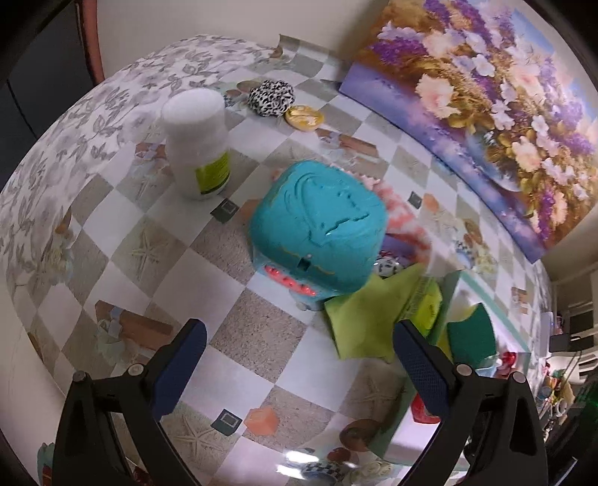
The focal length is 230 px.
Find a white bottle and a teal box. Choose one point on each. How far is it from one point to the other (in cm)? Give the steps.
White bottle: pixel (198, 146), depth ≈ 14.8 cm
Teal box: pixel (318, 228), depth ≈ 13.3 cm
Offset across the image ≈ 11.0 cm
Depth offset = 14.8 - 13.3 = 1.5 cm
Distance = sqrt(offset across the image^2 + depth offset^2) = sqrt(11.0^2 + 1.5^2) = 11.1 cm
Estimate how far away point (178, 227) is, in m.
0.202
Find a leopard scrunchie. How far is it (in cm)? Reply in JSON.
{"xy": [271, 97], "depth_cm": 24.1}
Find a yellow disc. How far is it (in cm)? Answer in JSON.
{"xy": [305, 118], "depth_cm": 26.4}
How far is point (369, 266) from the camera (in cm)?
13.7
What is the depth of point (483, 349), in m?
0.188
